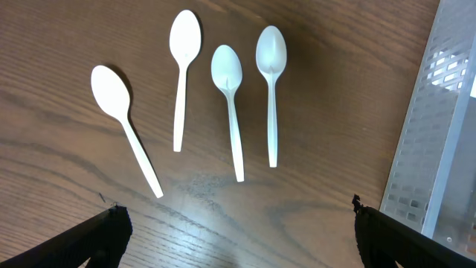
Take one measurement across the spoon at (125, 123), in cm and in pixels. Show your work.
Real size: about 16.9 cm
Edges: (97, 66), (161, 195)
Size in pixels = sqrt((161 - 97)^2 + (195 - 66)^2) = 144 px
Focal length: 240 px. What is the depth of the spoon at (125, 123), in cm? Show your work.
Depth = focal length * real size / size in pixels = 240 * 16.9 / 144 = 28.2 cm
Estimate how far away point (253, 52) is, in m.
0.30
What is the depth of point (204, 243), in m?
0.28
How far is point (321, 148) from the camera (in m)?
0.29
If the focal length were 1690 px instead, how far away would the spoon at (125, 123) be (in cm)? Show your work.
Depth = focal length * real size / size in pixels = 1690 * 16.9 / 144 = 198.3 cm
